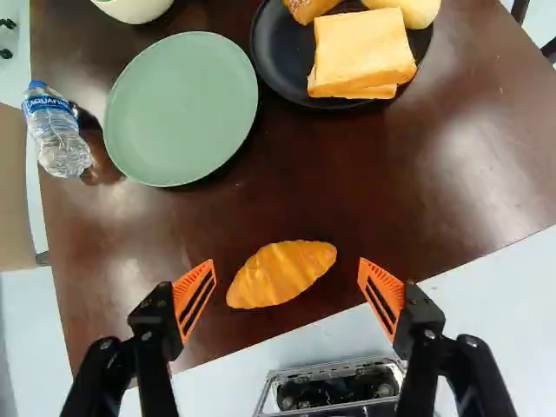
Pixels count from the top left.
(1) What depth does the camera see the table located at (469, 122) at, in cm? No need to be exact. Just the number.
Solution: 26
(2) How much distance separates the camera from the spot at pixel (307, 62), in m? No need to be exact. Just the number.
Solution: 0.31
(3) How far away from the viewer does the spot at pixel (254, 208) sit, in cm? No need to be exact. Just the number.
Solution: 29
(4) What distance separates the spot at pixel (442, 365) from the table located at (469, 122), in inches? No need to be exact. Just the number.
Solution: 12
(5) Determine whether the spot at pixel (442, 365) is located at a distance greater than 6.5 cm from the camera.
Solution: yes
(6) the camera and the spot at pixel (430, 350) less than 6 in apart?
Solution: yes
